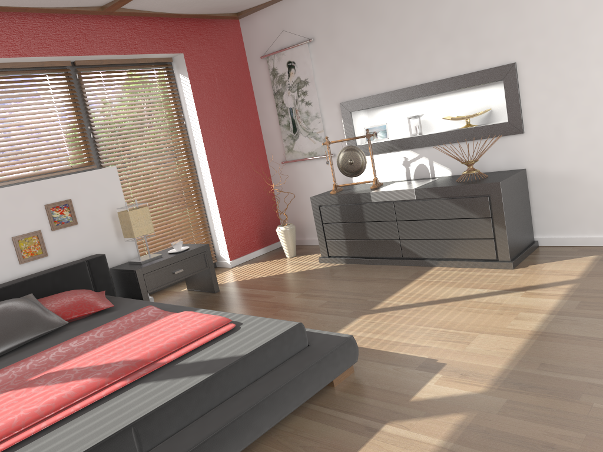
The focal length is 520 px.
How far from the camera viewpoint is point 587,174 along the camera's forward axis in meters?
3.63

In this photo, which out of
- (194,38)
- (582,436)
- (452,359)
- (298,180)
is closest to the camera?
(582,436)

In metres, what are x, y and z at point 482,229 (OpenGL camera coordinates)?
(1.26, -0.02, -3.65)

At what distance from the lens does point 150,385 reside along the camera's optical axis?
210cm

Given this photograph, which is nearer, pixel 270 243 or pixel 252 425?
pixel 252 425

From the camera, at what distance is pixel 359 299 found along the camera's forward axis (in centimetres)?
356

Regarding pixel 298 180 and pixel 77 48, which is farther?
pixel 298 180

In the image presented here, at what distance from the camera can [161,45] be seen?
4.71 meters

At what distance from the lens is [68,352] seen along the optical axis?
2607 millimetres

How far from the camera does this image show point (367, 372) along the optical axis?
2.51 meters

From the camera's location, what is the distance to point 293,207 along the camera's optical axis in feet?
18.3

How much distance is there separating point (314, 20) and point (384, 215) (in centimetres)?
198

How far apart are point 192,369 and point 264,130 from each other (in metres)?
3.75

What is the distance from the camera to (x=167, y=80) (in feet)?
16.2

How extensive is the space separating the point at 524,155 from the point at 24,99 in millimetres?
3817

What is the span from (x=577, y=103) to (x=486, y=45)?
78 cm

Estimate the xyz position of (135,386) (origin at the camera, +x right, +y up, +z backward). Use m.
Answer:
(-0.67, -0.65, -2.12)

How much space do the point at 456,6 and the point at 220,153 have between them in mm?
2506

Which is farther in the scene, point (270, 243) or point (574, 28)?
point (270, 243)

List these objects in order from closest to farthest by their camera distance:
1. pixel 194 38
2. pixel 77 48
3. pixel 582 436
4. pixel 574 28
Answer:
pixel 582 436 → pixel 574 28 → pixel 77 48 → pixel 194 38

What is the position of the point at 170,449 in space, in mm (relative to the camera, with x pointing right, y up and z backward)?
(-461, -788, -1837)

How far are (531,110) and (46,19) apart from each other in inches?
145

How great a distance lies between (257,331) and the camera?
2463 millimetres
